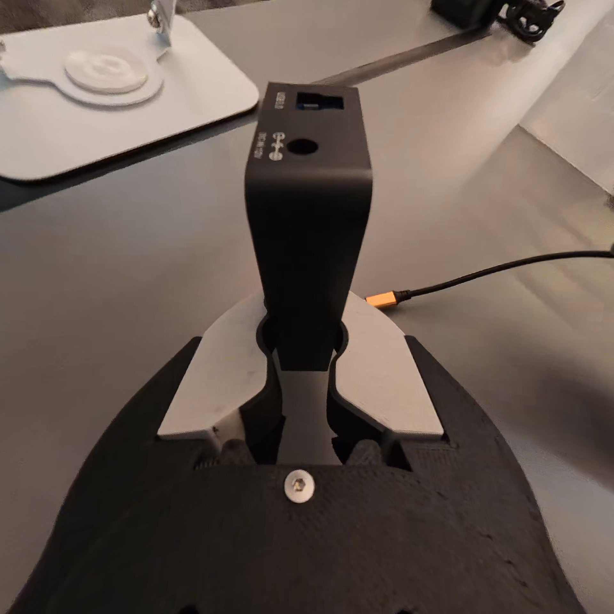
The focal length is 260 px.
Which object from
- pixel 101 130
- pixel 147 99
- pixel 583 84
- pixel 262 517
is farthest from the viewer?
pixel 583 84

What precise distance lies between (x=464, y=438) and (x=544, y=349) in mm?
207

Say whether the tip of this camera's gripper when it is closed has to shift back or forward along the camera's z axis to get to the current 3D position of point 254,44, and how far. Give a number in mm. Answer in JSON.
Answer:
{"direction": "forward", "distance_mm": 149}

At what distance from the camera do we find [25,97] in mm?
205

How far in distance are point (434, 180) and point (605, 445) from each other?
9.91 inches

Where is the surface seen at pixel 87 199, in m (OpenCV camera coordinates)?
(-0.159, -0.078, 0.186)

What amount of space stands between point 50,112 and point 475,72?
0.493 metres

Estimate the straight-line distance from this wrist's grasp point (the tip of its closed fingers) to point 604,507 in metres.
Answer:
0.237

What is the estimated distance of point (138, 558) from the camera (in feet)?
0.136

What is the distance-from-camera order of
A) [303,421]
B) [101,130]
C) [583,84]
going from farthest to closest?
[583,84]
[101,130]
[303,421]

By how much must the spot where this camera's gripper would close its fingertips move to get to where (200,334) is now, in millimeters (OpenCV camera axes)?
(-67, 26, 20)

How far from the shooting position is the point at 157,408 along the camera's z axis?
0.225 ft

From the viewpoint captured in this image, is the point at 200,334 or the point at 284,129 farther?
the point at 200,334

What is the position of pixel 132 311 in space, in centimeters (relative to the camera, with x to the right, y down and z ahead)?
(-11.0, 0.3, 16.2)

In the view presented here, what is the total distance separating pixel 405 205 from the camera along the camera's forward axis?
23.8cm

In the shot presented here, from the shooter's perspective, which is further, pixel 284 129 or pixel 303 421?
pixel 303 421

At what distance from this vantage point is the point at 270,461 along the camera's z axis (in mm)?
144

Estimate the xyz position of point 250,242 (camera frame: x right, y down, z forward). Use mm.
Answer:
(-43, -49, 196)

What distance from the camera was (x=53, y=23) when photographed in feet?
4.306

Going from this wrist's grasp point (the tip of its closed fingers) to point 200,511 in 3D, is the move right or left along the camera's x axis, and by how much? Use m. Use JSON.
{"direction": "left", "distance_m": 0.019}

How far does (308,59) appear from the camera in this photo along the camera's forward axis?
0.300 meters

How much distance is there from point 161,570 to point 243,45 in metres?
0.419

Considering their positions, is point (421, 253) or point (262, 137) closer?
point (262, 137)

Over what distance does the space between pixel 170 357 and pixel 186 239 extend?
0.281 feet

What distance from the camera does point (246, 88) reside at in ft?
0.841

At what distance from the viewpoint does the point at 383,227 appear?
224 mm

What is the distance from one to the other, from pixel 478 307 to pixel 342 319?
0.165 m
